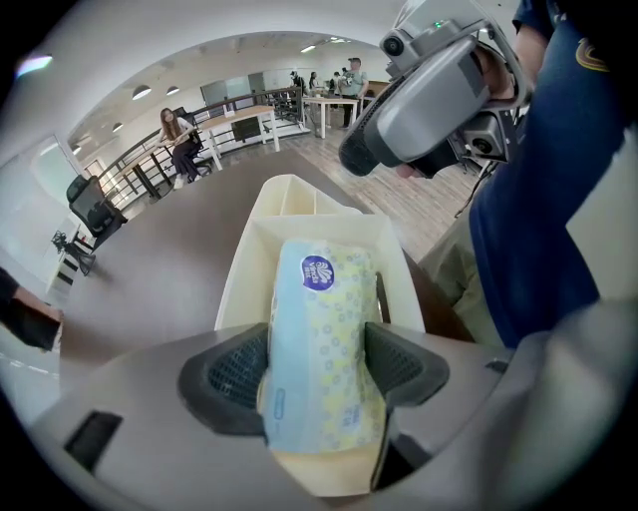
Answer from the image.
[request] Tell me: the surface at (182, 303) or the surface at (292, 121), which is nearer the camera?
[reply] the surface at (182, 303)
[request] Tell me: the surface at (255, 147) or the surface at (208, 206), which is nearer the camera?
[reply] the surface at (208, 206)
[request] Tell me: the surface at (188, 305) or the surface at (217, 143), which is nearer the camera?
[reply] the surface at (188, 305)
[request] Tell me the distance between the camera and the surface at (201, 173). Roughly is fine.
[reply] 1.9 m
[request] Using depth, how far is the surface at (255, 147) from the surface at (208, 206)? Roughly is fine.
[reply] 2.9 m
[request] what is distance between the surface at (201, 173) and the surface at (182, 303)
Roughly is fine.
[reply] 2.7 m
